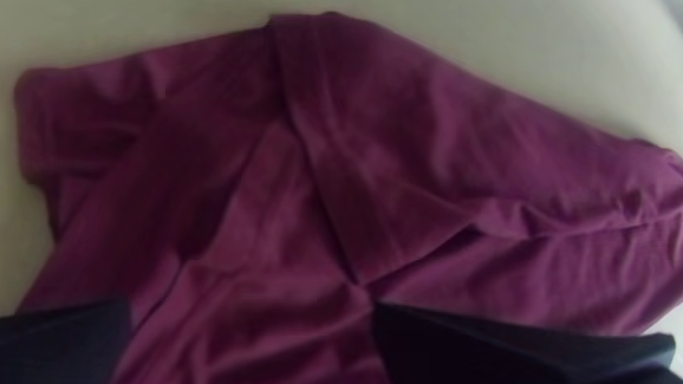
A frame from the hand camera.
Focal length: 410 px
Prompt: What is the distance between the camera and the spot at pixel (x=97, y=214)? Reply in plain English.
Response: The depth is 17.3 centimetres.

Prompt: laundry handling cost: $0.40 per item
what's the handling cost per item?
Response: $0.40 per item

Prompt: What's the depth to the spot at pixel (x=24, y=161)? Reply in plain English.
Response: 17.9 centimetres or so.

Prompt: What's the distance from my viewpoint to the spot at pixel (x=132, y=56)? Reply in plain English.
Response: It's about 21.1 centimetres away.

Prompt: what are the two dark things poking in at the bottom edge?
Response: They look like the gripper's fingers.

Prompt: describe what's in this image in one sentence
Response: A crumpled maroon garment, likely a shirt, lies on a pale surface, with two dark gripper fingers at the bottom edge of the frame.

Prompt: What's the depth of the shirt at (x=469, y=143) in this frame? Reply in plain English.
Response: I'd estimate 22.5 centimetres.

